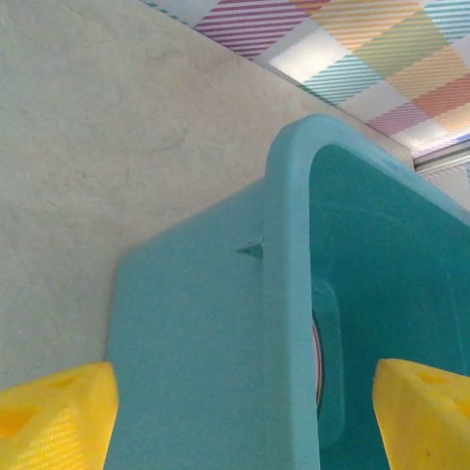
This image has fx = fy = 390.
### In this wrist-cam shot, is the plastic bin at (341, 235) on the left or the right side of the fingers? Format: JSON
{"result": "right"}

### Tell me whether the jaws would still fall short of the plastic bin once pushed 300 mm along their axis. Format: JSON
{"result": false}

